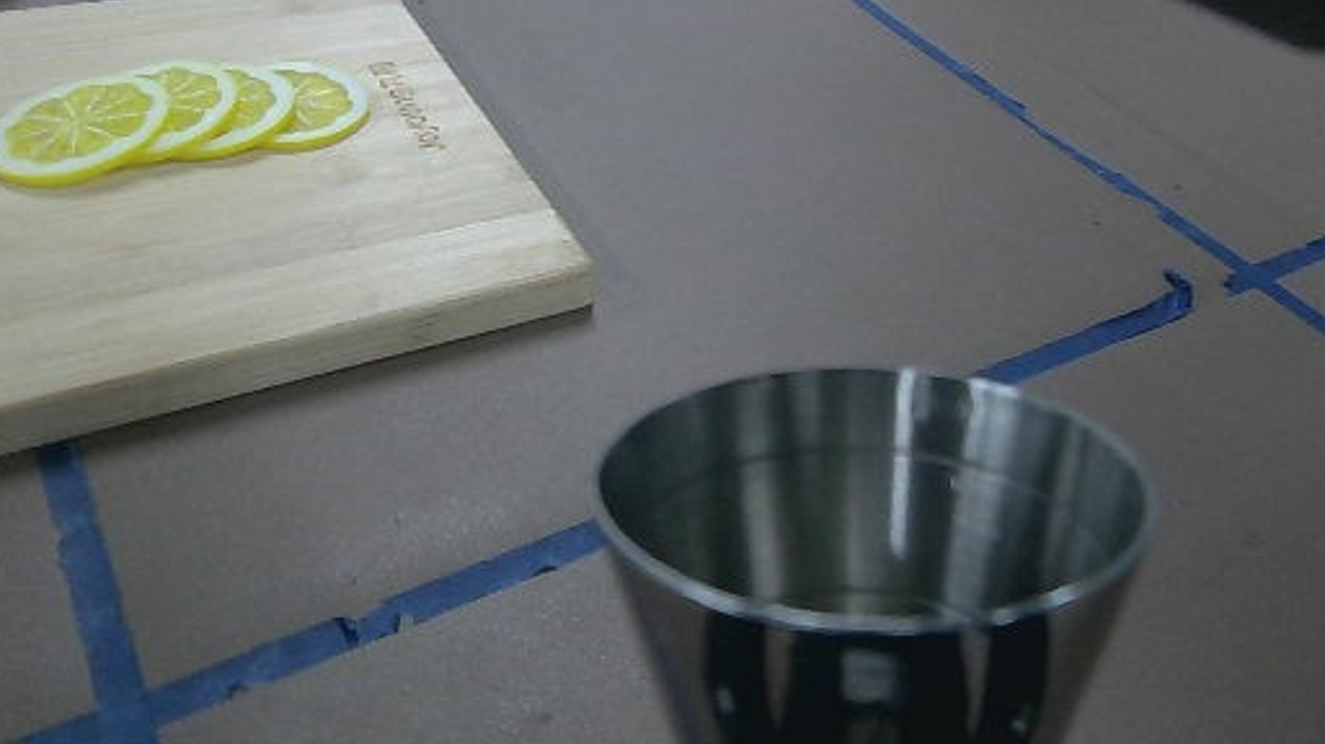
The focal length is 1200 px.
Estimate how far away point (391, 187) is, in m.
0.410
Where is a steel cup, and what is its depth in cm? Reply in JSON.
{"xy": [879, 564], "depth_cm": 14.3}
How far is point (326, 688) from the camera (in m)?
0.274
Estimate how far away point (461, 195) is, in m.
0.412
